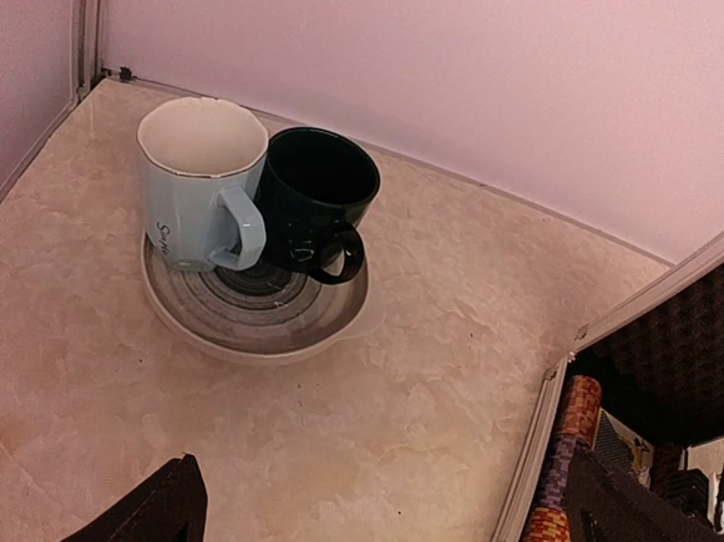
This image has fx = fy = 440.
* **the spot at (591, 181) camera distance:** 56.1 cm
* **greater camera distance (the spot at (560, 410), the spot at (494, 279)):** the spot at (494, 279)
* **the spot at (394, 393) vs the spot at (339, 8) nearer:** the spot at (394, 393)
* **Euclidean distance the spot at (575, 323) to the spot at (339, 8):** 43.5 cm
